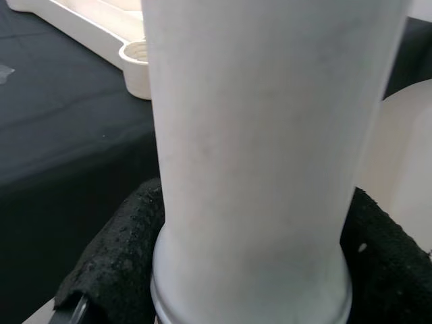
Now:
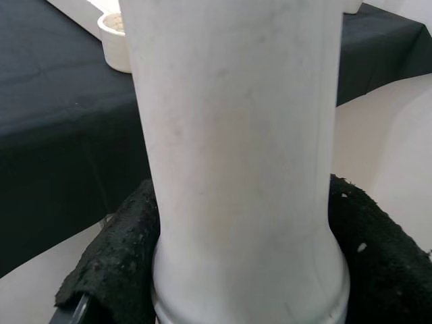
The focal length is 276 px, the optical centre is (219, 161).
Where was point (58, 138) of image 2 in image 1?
[87, 172]
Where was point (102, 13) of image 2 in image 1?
[122, 43]
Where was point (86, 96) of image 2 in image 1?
[111, 127]
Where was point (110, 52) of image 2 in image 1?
[131, 81]
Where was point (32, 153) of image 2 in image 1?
[62, 189]
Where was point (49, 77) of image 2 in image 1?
[74, 111]
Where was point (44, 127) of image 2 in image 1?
[73, 162]
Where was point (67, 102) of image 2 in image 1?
[93, 135]
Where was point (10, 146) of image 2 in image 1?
[41, 185]
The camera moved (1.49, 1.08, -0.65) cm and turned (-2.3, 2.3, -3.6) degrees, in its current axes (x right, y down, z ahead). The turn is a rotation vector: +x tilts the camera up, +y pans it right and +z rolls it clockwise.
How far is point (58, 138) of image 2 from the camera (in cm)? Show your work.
Match in image 1: (87, 172)
Lens distortion: small
Without the rotation = (87, 172) rotated by (2.3, -2.3, 3.6) degrees = (73, 152)
Disparity in x = 73 - 58 = 15 px
Pixels from centre = 73 - 219 = -146 px
Depth = (focal length · move right - pixels from centre · move ahead) / disparity = (276 · 1.49 - (-146) · (-0.65)) / 15 = (411.24 - 94.9) / 15 = 316.34 / 15 = 21.1 cm
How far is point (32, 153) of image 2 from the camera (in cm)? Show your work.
Match in image 1: (62, 189)
Lens distortion: small
Without the rotation = (62, 189) rotated by (2.3, -2.3, 3.6) degrees = (46, 168)
Disparity in y = 168 - 153 = 15 px
Pixels from centre = 168 - 161 = 7 px
Depth = (focal length · move down - pixels from centre · move ahead) / disparity = (276 · 1.08 - 7 · (-0.65)) / 15 = (298.08 - (-4.55)) / 15 = 302.63 / 15 = 20.2 cm
